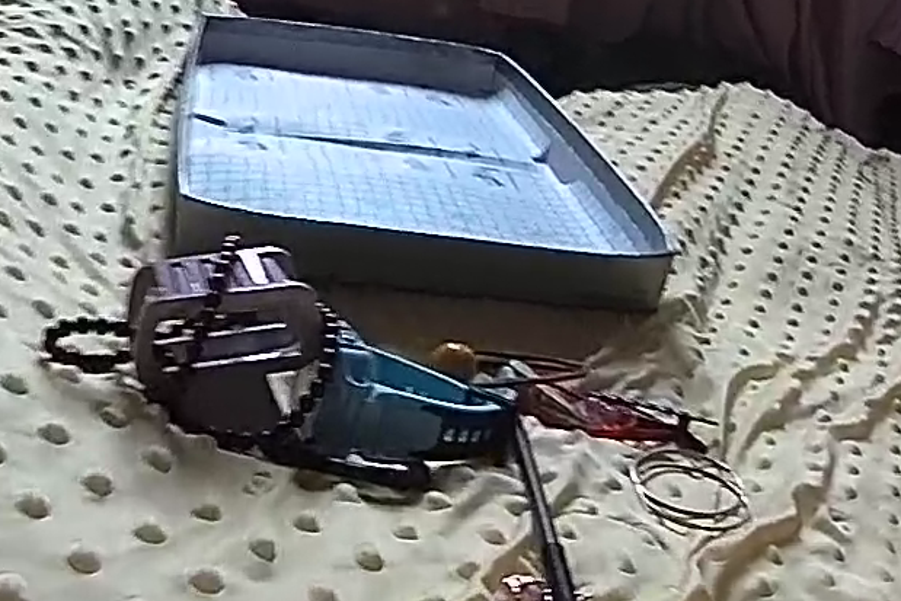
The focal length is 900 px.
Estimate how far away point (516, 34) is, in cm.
125.1
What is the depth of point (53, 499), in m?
0.222
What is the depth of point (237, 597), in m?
0.215
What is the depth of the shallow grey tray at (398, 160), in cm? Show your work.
Real span ≈ 27.5 cm
Edge pixels: (177, 133), (633, 193)
Span in pixels = √((633 - 177)² + (193 - 133)²) = 460 px
Distance = focal length × real span / span in pixels = 900 × 27.5 / 460 = 53.8 cm
